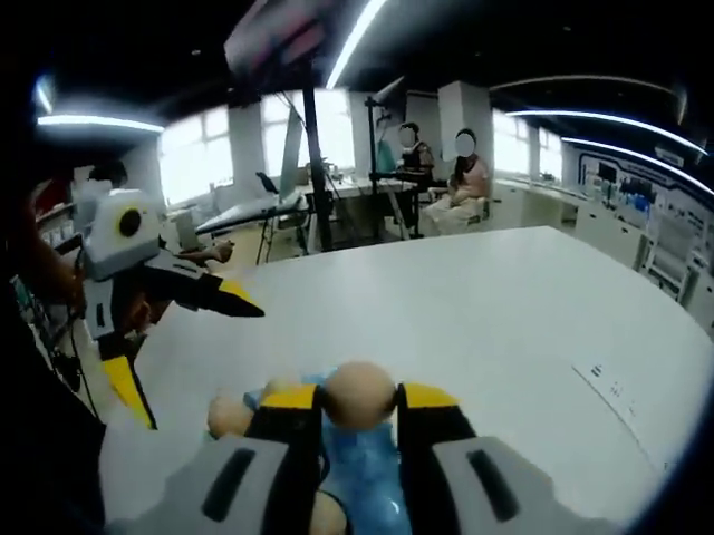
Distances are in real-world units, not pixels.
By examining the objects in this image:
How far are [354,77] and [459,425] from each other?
4.671 m

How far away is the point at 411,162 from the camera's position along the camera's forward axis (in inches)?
89.66

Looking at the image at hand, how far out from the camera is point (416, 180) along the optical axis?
2.063 m

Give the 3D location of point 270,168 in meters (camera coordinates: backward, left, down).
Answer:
(-3.698, 1.611, -1.929)

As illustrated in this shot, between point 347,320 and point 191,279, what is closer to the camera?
point 191,279

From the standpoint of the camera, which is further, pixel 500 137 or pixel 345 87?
pixel 500 137

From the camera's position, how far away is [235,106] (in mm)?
3007

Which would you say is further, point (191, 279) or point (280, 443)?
point (191, 279)

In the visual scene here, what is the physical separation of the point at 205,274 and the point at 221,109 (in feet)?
15.665

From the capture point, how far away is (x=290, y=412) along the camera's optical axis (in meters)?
0.072

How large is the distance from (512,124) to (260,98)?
5.329 meters

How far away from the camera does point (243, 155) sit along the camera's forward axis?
11.380 ft

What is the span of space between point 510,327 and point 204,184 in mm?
4788

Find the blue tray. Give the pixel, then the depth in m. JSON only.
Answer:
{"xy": [363, 468], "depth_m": 0.117}

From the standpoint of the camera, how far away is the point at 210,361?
0.762 ft

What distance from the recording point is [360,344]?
10.23 inches

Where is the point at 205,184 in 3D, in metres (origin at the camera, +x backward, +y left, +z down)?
(-3.453, 2.880, -1.709)

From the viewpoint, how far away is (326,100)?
3354mm
